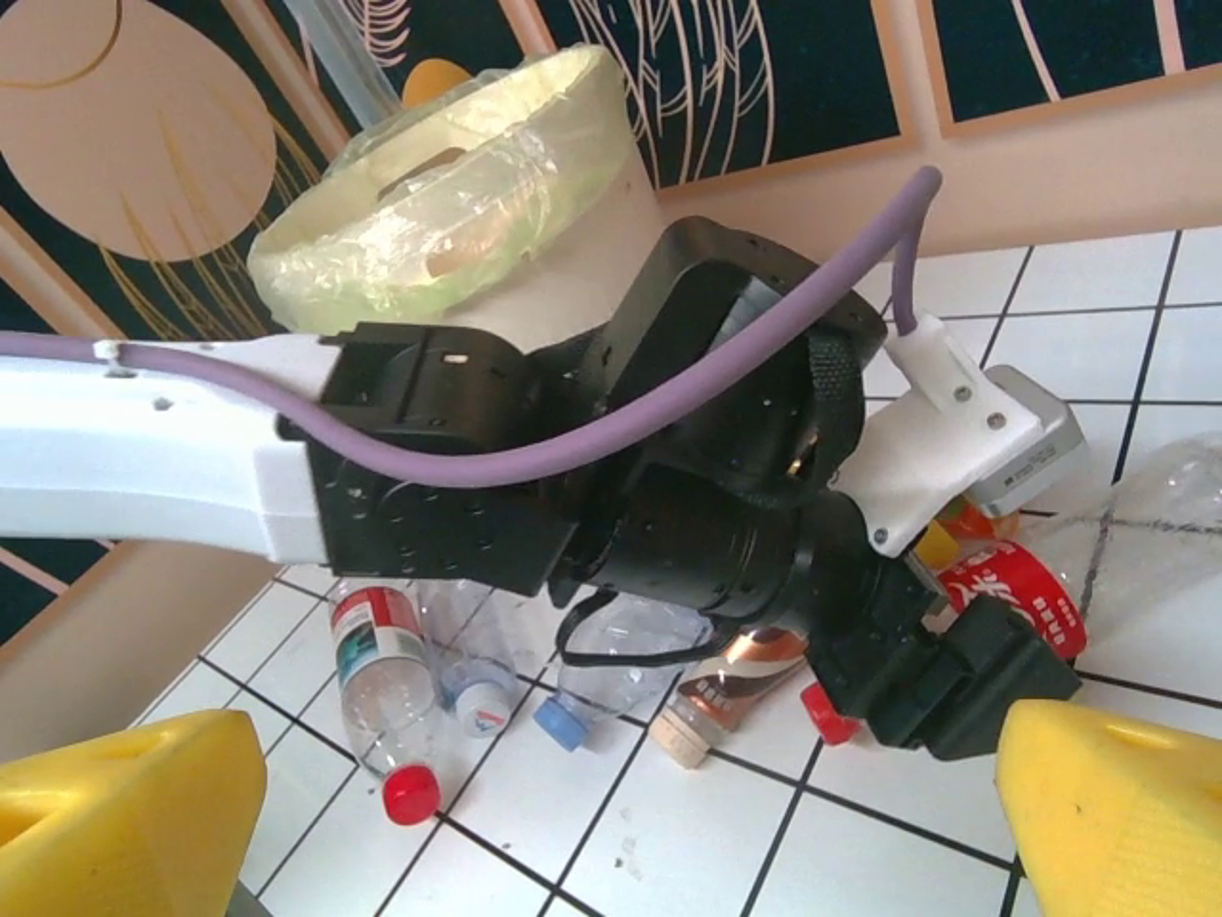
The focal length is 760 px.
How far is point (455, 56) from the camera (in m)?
0.82
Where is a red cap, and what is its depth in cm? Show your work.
Position in the image: (409, 791)
Opposite edges: (411, 765), (411, 824)
Apparent size = 824 − 765 = 59 px
Actual size ≈ 3.3 cm
Distance from the camera = focal length × actual size / apparent size = 760 × 3.3 / 59 = 42.5 cm
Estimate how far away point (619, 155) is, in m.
0.43
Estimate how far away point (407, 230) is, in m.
0.39
